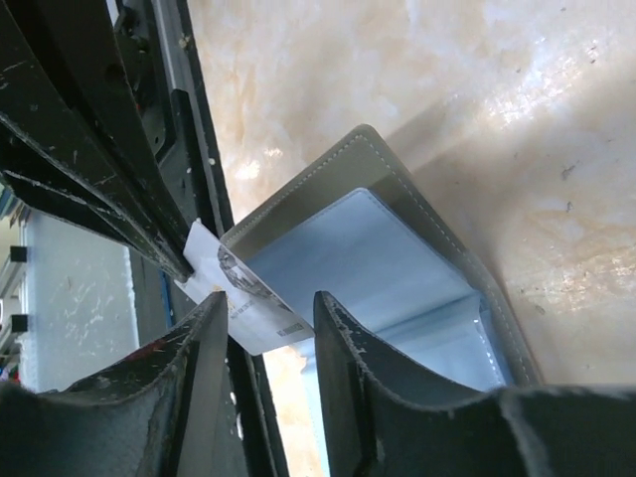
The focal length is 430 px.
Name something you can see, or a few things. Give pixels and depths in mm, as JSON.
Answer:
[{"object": "holder", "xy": [347, 253], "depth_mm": 160}]

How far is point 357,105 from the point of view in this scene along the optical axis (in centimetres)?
21.5

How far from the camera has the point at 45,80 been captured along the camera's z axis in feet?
0.387

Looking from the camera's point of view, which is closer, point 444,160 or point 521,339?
point 521,339

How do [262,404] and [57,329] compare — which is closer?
[262,404]

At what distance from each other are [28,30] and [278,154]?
15.3 centimetres

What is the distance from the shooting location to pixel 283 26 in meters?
0.260

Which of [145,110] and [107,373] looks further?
[145,110]

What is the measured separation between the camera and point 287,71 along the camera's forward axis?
25.5 centimetres

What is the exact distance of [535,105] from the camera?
158 millimetres

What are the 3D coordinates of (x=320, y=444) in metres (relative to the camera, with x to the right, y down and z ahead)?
(0.001, 0.102, 0.212)

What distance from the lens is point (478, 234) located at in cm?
16.8

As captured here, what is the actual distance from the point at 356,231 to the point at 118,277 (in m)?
0.324

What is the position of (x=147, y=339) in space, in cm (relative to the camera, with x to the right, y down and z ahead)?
(-14.2, 8.4, 34.6)

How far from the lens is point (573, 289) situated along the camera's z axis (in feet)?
0.476

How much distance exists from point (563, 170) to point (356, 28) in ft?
0.410

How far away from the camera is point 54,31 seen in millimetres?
115

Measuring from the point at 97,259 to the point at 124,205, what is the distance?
0.345 m
